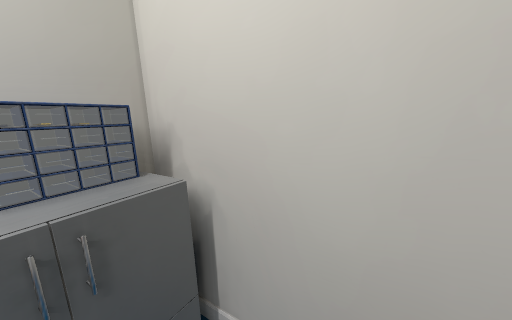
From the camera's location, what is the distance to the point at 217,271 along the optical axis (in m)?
1.015

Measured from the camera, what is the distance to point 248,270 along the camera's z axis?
2.943ft

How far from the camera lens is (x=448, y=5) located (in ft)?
1.424

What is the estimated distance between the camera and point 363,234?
60.9 cm

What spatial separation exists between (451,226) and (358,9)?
0.569 metres

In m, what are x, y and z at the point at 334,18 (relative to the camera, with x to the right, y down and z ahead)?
(0.206, -0.372, 0.552)

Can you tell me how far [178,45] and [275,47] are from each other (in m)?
0.472

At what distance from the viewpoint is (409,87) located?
492mm

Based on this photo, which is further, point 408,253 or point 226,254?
point 226,254

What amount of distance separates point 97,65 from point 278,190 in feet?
3.070

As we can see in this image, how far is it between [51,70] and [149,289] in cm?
88.2

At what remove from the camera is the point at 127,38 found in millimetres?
996

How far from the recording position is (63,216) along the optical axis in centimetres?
53.6

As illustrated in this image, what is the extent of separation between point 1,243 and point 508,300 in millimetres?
1100

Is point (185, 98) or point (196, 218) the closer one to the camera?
point (185, 98)

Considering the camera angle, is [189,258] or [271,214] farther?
[189,258]

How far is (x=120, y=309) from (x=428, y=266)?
2.916 ft

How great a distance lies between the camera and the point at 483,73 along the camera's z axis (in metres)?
0.424

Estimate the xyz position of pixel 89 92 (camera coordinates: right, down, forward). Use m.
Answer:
(-0.705, -0.286, 0.889)

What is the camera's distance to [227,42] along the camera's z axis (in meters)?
0.749

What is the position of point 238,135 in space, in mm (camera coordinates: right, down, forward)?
(-66, -93, 796)
